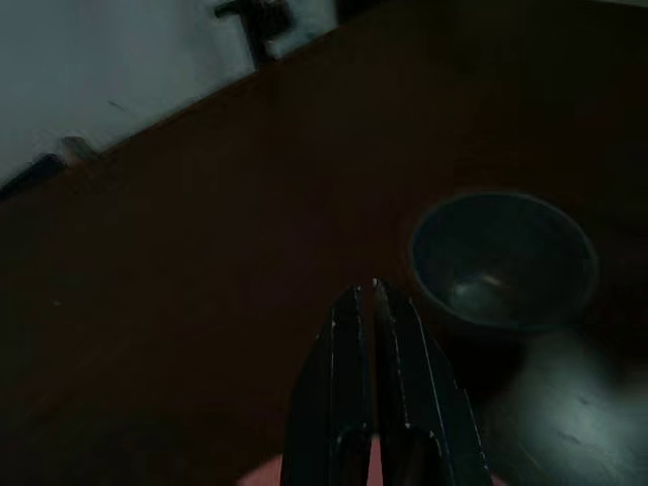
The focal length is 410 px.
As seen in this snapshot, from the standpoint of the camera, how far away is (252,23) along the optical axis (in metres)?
0.994

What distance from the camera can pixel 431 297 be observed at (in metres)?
0.216

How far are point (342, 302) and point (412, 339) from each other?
0.020 m

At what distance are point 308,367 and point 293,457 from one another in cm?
2.0

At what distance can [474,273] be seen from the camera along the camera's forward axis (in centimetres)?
27.2

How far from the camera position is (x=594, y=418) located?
21.6cm

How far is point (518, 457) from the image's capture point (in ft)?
0.689

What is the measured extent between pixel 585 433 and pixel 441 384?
194mm

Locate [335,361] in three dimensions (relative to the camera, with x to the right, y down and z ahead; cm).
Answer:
(0.1, 2.3, 7.7)

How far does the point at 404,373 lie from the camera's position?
0.243 ft

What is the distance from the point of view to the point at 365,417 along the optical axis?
2.71 inches

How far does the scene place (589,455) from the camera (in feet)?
0.678

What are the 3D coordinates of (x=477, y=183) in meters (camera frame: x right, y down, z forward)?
(0.120, -0.046, 0.331)

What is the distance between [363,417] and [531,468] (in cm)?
18.8

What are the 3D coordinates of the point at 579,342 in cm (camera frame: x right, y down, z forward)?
(14.8, 6.0, 24.2)

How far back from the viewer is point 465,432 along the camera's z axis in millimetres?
66
